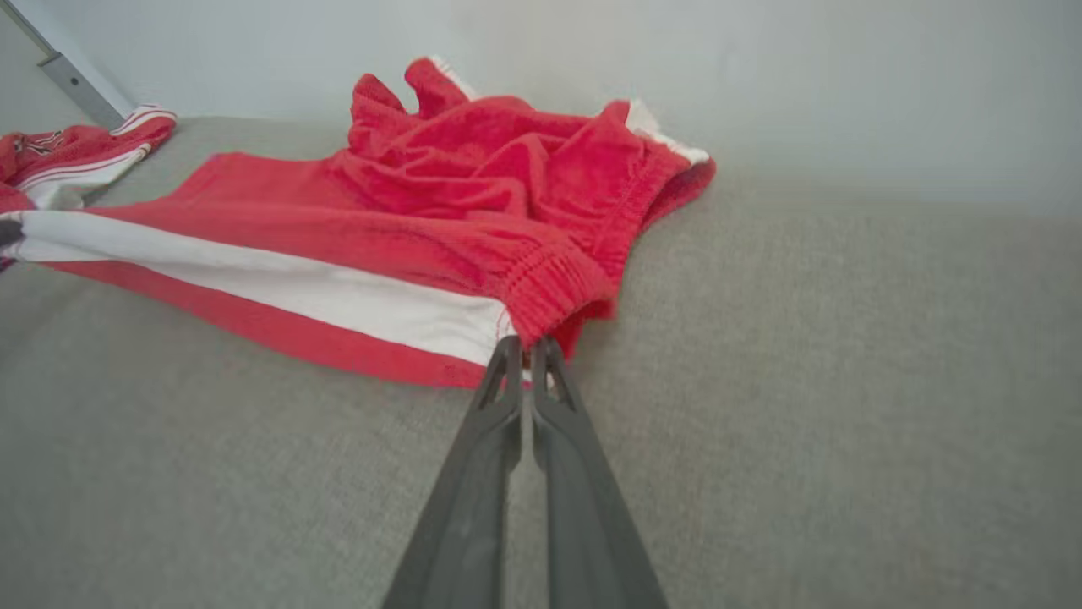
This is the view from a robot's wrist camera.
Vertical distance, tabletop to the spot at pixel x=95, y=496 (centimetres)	0.0
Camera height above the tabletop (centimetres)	13.7
